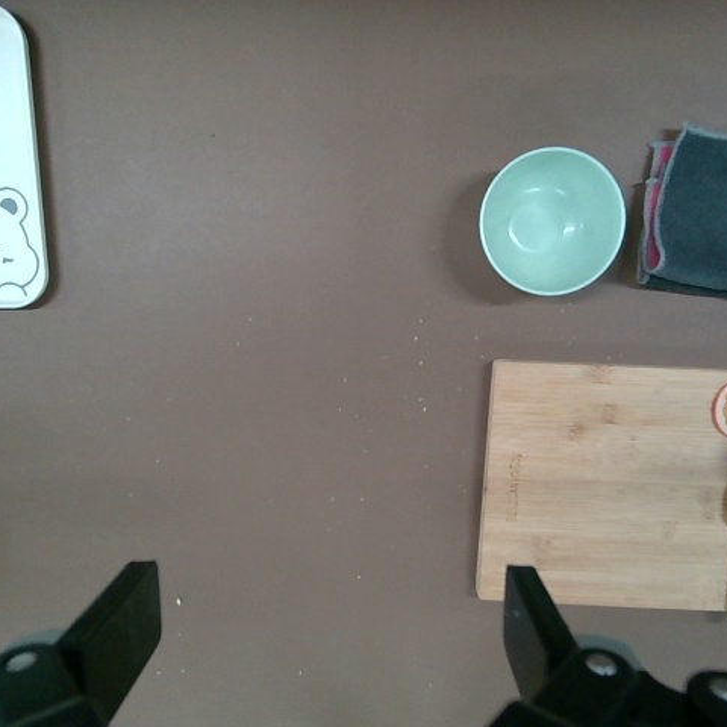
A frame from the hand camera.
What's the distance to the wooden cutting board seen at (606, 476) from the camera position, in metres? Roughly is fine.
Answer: 0.56 metres
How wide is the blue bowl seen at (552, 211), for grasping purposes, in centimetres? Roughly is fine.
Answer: 12 centimetres
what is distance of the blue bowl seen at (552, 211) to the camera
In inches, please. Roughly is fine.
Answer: 20 inches
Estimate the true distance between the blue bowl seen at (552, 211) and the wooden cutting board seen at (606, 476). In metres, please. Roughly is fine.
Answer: 0.25 metres
